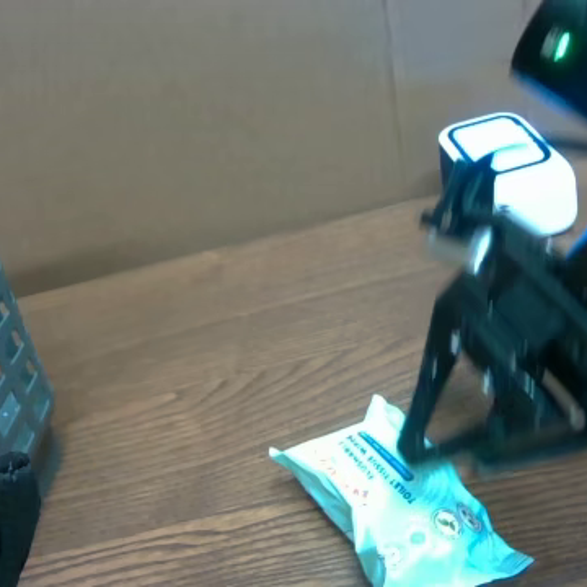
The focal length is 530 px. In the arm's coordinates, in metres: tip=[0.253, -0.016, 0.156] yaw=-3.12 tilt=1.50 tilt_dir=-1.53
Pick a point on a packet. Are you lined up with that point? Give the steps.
Packet: pixel (405, 511)
Where the gripper would land if lowered vertically: below the picture
Gap right in the picture ≈ 0.018 m
Gap up in the picture ≈ 0.092 m
Picture right, in the arm's axes = (cos(yaw), sin(yaw)) = (cos(-3.12), sin(-3.12)) = (-1.000, -0.022)
Picture up, in the arm's axes = (-sin(yaw), cos(yaw)) = (0.022, -1.000)
Move = gap right * picture right + gap up * picture up = 0.018 * (-1.000, -0.022) + 0.092 * (0.022, -1.000) = (-0.016, -0.092) m
New position = tip + move = (0.253, -0.016) + (-0.016, -0.092) = (0.237, -0.108) m
Distance to move = sqrt((-0.016)^2 + (-0.092)^2) = 0.093 m
Lined up (within 0.02 m)? 0.093 >= 0.02, so no
